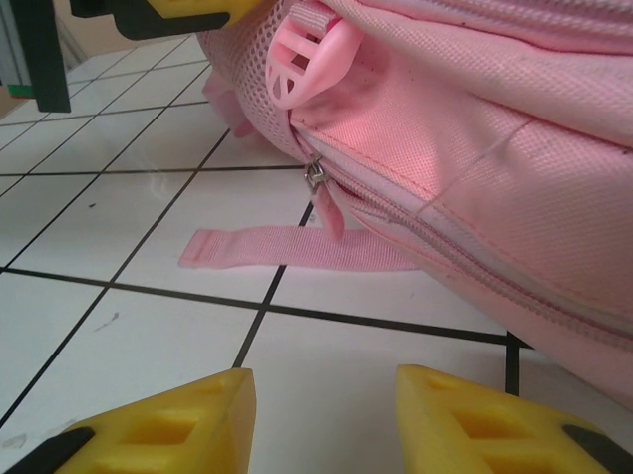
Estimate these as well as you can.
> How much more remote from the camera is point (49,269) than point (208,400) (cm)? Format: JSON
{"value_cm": 16.8}
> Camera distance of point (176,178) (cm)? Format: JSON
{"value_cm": 27.5}
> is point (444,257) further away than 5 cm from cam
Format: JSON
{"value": true}
